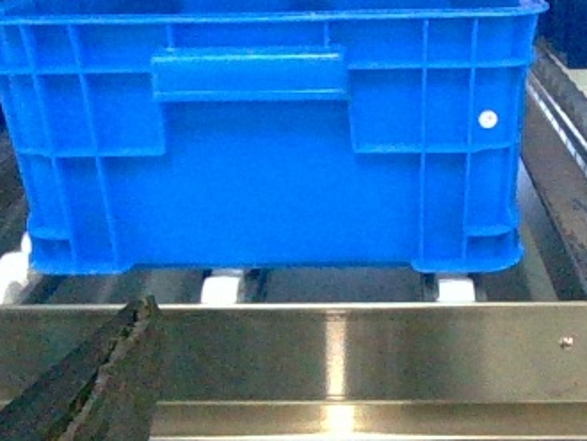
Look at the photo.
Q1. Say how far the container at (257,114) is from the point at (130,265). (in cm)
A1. 13.1 centimetres or so.

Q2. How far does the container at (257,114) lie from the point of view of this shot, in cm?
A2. It's about 39.5 centimetres away.

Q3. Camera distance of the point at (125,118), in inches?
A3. Estimated at 16.0 inches.

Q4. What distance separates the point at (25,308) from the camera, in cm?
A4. Somewhere near 39.8 centimetres.

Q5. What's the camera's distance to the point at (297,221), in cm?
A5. Maybe 43.1 centimetres.

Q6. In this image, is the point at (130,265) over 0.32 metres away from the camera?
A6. yes

